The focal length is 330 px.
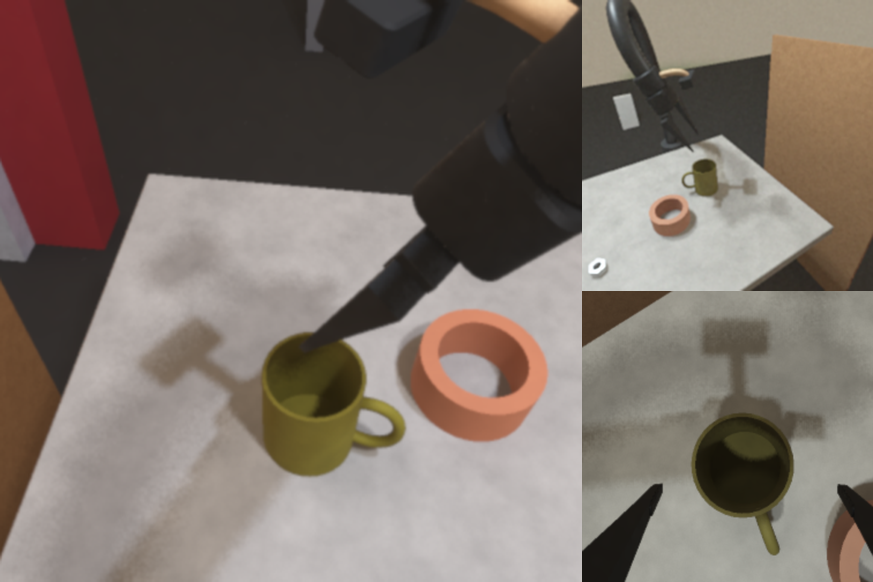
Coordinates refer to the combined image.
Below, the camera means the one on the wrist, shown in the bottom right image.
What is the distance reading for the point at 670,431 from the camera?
0.36 meters

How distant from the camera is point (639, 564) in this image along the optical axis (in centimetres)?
34.4

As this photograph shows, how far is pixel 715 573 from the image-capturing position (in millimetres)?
337

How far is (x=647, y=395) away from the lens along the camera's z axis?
36.2cm

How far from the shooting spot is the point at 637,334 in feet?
1.22

